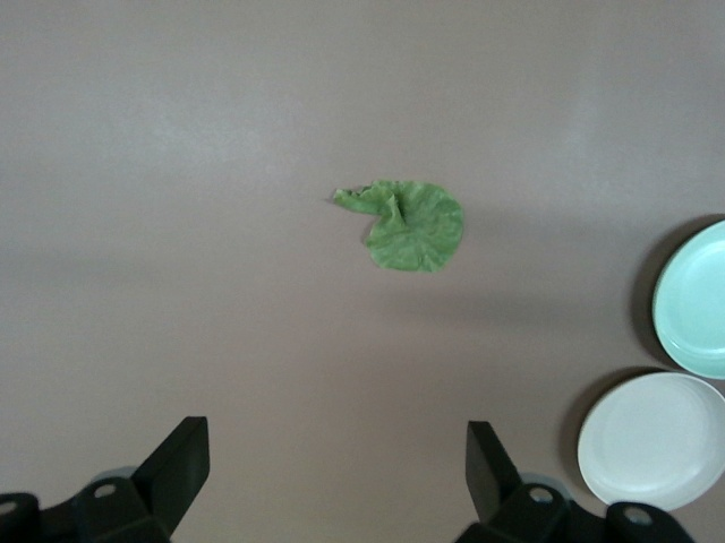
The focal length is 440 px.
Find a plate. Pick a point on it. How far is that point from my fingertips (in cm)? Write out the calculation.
Where the fingertips would meet: pixel (338, 442), depth ≈ 16.4 cm
Plate: pixel (688, 308), depth ≈ 52.6 cm
Forward = object depth - fingertip depth = 52.6 - 16.4 = 36.2 cm
Right of the fingertips ≈ 40.0 cm
Down from the fingertips ≈ -2.4 cm
Straight-line distance = √(forward² + right² + down²) = √(36.2² + 40.0² + (-2.4)²) = 54.0 cm
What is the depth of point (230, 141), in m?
0.481
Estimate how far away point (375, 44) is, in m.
0.463
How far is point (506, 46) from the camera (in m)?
0.467
